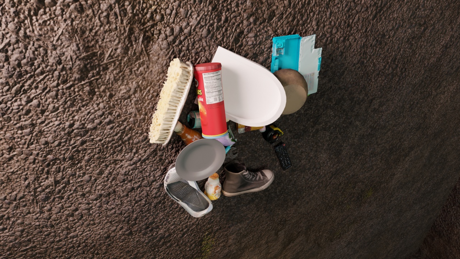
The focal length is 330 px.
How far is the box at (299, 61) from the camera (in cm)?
112.2
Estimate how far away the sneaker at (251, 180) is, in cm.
129.2
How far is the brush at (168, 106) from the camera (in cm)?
96.0
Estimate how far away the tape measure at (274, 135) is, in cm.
126.5
